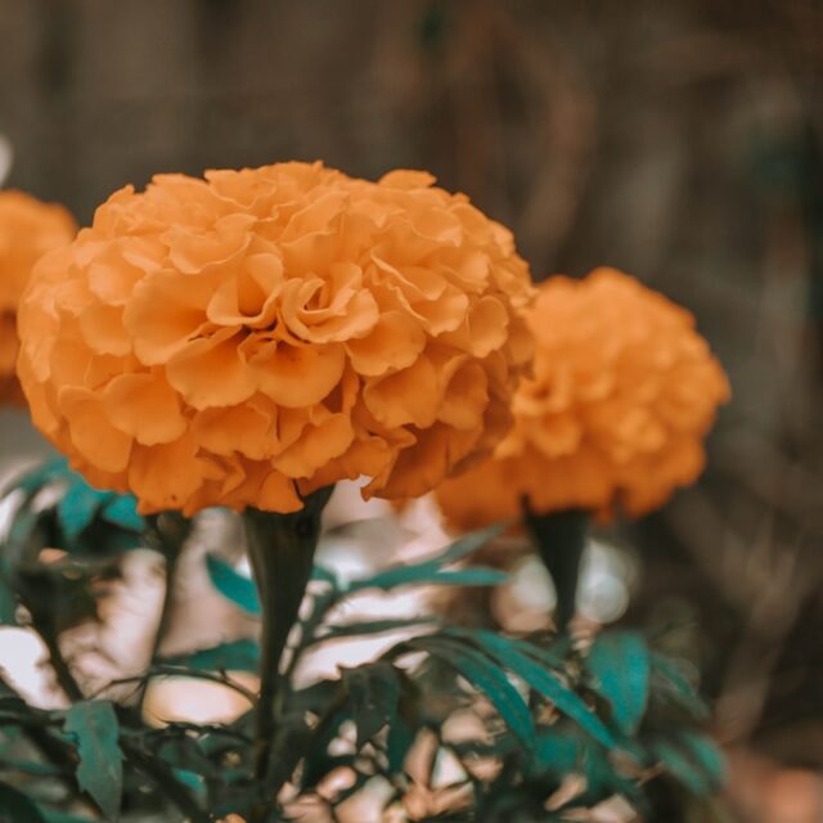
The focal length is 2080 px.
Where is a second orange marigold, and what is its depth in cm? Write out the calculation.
Pixel: (599, 408)
Edge pixels: (466, 529), (684, 310)
Apparent span = √((684 − 466)² + (529 − 310)²) = 309 px
Actual span ≈ 6.4 cm
Depth = focal length × actual span / apparent span = 2080 × 6.4 / 309 = 43.1 cm
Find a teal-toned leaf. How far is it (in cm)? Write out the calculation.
Pixel: (539, 682)
Edge pixels: (446, 629), (616, 742)
Apparent span = √((616 − 446)² + (742 − 629)²) = 204 px
Actual span ≈ 3.1 cm
Depth = focal length × actual span / apparent span = 2080 × 3.1 / 204 = 31.6 cm
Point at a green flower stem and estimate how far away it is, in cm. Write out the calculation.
Pixel: (279, 605)
Edge pixels: (256, 818), (307, 497)
Apparent span = √((307 − 256)² + (818 − 497)²) = 325 px
Actual span ≈ 5.2 cm
Depth = focal length × actual span / apparent span = 2080 × 5.2 / 325 = 33.3 cm
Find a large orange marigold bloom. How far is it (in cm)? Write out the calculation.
Pixel: (274, 337)
Edge pixels: (19, 360), (521, 318)
Apparent span = √((521 − 19)² + (360 − 318)²) = 504 px
Actual span ≈ 7.4 cm
Depth = focal length × actual span / apparent span = 2080 × 7.4 / 504 = 30.5 cm
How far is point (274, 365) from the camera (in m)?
0.304
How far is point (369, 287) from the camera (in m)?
0.305
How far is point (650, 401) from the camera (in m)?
0.431
